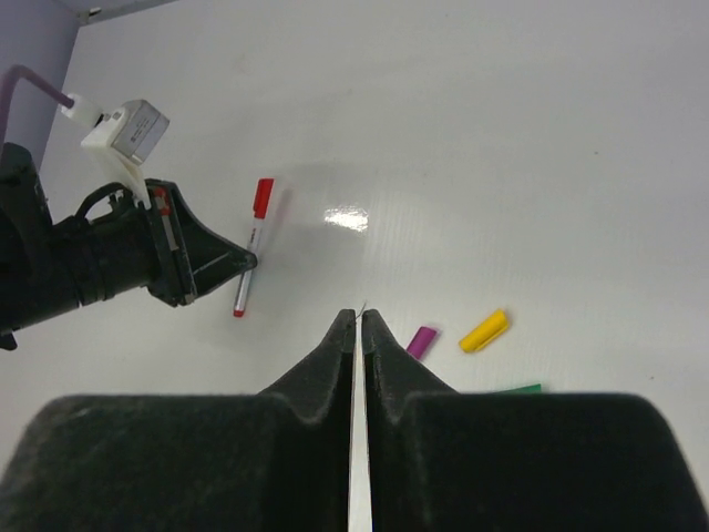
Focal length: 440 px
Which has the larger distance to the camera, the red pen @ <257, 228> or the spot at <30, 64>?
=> the spot at <30, 64>
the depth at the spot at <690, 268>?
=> around 282 mm
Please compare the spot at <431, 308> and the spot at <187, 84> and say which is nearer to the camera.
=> the spot at <431, 308>
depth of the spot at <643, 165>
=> around 306 mm
